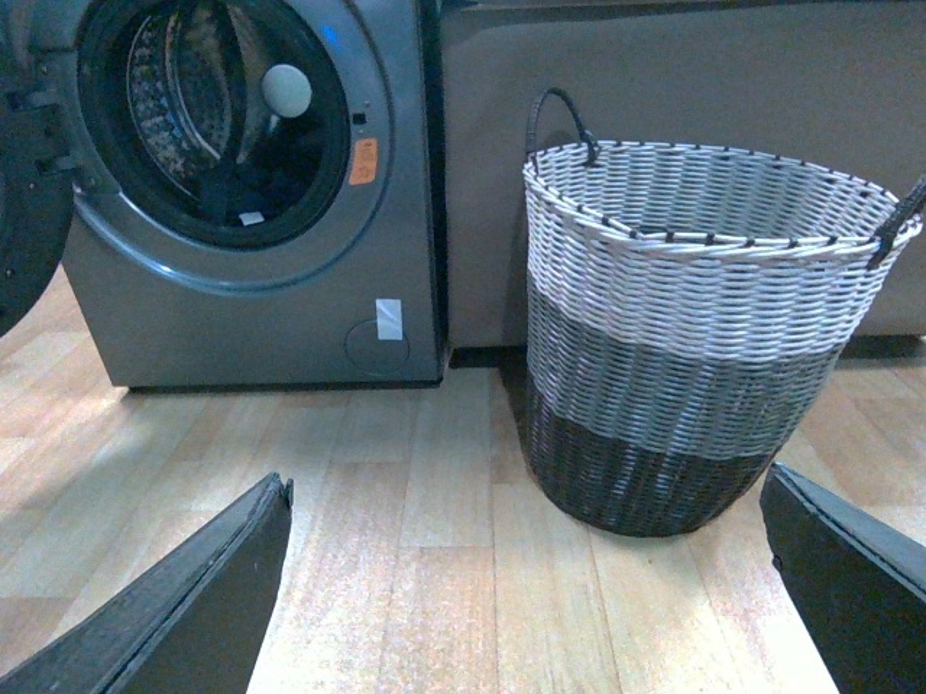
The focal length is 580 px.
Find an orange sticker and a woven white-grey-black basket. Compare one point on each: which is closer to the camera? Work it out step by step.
Orange sticker: pixel (368, 148), depth ≈ 80.3 cm
Woven white-grey-black basket: pixel (705, 278), depth ≈ 54.2 cm
Depths: 54.2 < 80.3
Closer to the camera: woven white-grey-black basket
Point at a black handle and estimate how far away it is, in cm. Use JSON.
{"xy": [586, 136], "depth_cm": 78.8}
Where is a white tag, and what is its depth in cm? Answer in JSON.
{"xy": [387, 307], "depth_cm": 93.1}
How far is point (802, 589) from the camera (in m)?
0.09
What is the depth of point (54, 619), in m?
0.68
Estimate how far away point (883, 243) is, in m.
0.53
